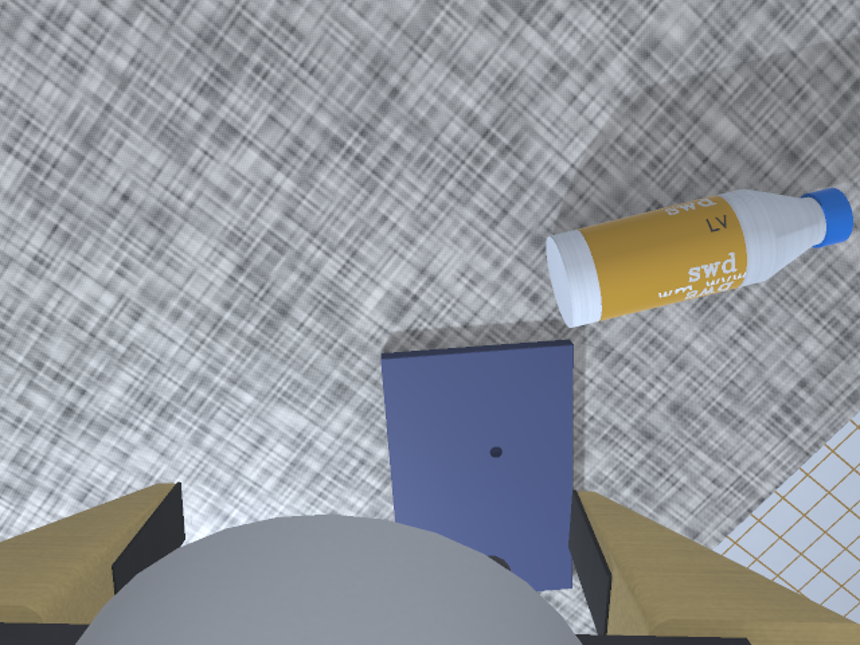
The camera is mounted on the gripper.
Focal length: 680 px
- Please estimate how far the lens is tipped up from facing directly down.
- about 18°
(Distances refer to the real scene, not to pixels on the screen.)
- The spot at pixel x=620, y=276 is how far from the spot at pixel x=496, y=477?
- about 0.154 m
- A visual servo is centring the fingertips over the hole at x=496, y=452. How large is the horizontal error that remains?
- about 0.143 m
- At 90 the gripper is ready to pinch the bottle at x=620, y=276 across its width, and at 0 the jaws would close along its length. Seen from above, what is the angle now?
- about 14°
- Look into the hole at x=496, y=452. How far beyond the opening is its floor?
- about 0.006 m
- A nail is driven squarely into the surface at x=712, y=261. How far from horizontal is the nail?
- about 89°
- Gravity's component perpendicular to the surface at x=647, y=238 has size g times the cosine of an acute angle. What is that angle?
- about 43°
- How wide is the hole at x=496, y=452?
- about 0.008 m
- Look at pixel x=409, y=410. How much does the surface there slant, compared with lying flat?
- about 0°
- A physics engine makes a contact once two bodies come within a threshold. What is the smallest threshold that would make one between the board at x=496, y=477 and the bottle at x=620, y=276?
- about 0.021 m
